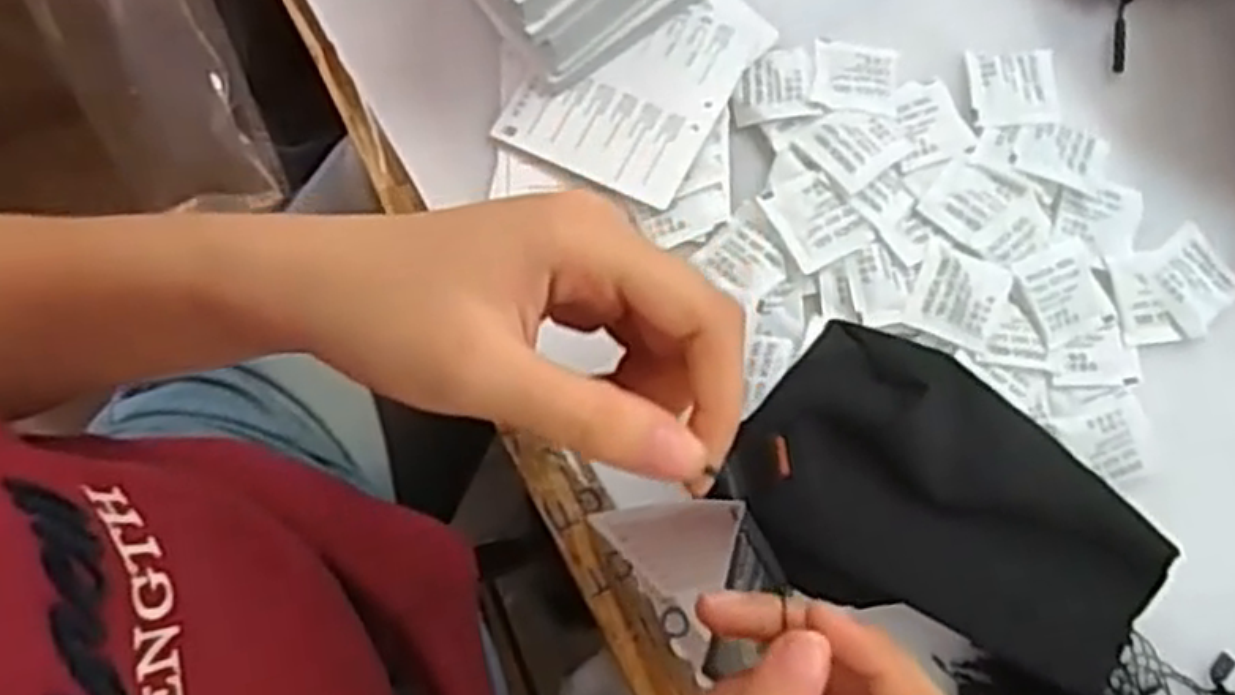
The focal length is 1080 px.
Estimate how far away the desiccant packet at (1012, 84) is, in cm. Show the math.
Opposite edges: (967, 88), (1057, 88)
Real span ~ 4.2 cm
Span in pixels = 1057 - 967 = 90 px
Distance from the camera = focal length * real span / span in pixels = 1080 * 4.2 / 90 = 50.4 cm
